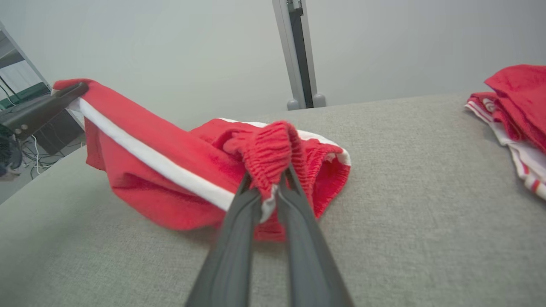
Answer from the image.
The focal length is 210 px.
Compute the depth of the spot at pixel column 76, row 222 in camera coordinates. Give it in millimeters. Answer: 253 mm
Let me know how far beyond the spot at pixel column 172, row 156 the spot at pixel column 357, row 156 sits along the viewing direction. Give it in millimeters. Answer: 82 mm
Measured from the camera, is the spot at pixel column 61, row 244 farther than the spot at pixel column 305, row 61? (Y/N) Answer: N
